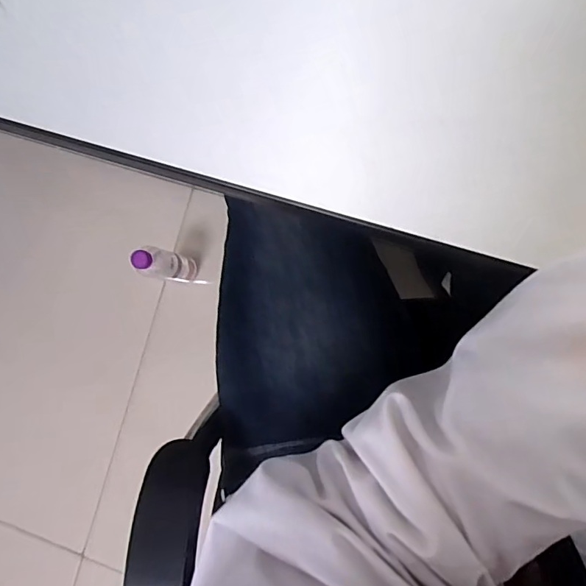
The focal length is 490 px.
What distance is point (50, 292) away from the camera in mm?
677

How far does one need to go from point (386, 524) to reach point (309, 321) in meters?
0.222

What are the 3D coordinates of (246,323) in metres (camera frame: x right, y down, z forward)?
(-0.039, 0.025, 0.402)

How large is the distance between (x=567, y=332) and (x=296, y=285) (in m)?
0.248

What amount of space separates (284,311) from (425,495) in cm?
23.0

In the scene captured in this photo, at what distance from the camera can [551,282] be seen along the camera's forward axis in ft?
0.599

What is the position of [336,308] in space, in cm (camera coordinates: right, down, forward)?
(3.6, 1.2, 39.7)

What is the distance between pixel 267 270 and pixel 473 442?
25.4 centimetres

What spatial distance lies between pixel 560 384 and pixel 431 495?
0.062m

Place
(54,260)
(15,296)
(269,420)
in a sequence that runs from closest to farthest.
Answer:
(269,420) < (15,296) < (54,260)

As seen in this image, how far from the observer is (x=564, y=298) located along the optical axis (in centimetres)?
17.6

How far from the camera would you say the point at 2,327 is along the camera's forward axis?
569mm

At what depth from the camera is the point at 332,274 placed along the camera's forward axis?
40.0 centimetres

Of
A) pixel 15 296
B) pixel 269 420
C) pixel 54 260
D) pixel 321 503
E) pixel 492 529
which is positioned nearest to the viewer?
pixel 492 529

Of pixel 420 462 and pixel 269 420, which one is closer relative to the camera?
pixel 420 462

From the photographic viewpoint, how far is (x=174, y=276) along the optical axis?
0.883 metres

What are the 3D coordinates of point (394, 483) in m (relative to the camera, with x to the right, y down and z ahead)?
(0.040, 0.074, 0.188)

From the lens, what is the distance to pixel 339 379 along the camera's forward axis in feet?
1.260

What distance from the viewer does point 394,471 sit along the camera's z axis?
0.626ft

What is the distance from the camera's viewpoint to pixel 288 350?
1.282ft

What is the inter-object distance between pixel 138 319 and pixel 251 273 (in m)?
0.587

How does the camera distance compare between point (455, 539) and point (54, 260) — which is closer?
point (455, 539)
